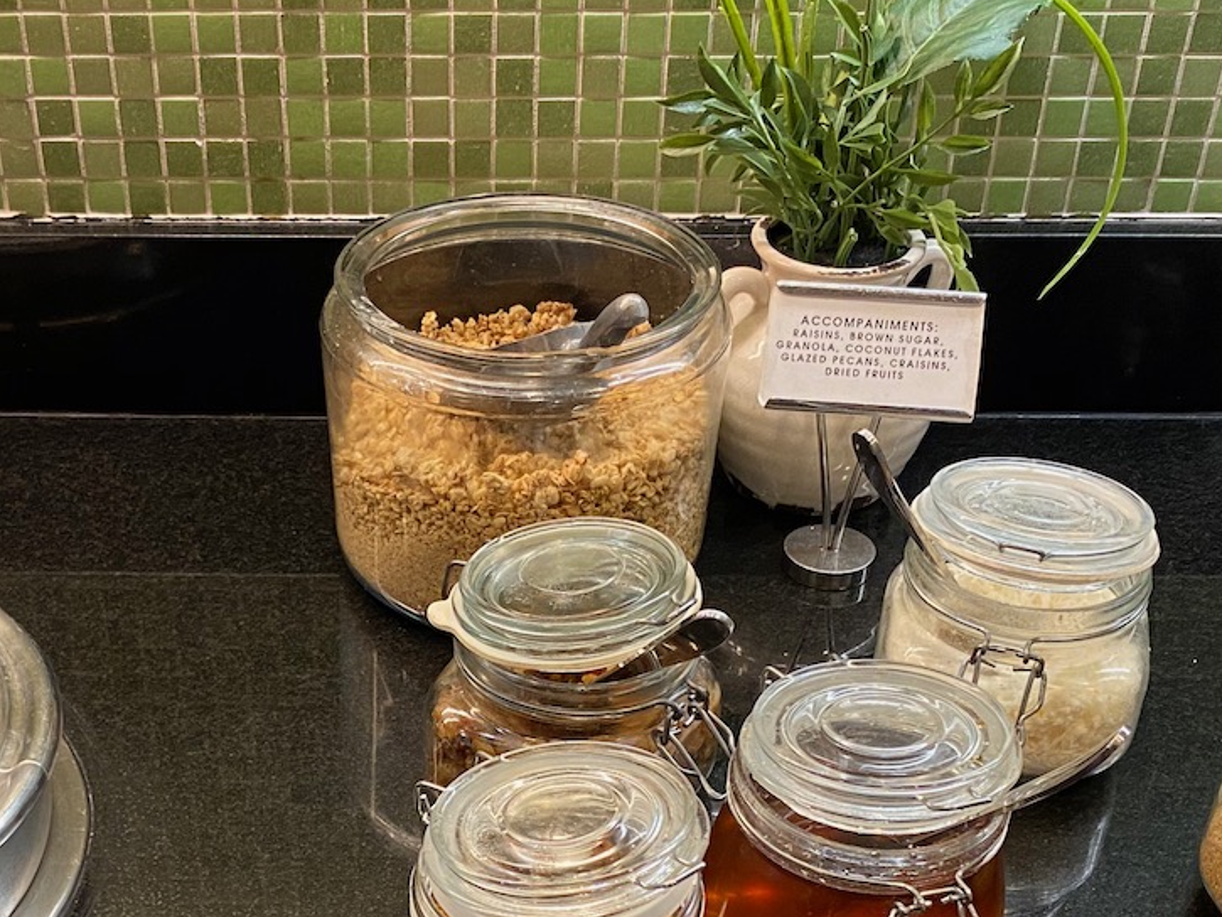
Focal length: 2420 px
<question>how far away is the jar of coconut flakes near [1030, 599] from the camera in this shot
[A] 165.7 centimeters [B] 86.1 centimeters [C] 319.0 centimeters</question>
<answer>B</answer>
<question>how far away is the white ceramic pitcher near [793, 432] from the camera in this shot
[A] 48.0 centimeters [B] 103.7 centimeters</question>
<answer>B</answer>
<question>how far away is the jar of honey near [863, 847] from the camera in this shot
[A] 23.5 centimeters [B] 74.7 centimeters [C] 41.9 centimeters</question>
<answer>B</answer>
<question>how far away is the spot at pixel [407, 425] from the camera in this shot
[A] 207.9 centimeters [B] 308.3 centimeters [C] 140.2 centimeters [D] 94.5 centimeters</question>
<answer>D</answer>
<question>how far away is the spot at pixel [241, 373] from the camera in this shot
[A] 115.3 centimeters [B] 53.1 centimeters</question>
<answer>A</answer>
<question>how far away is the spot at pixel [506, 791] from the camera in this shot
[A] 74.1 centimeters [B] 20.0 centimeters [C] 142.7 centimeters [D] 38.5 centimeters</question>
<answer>A</answer>
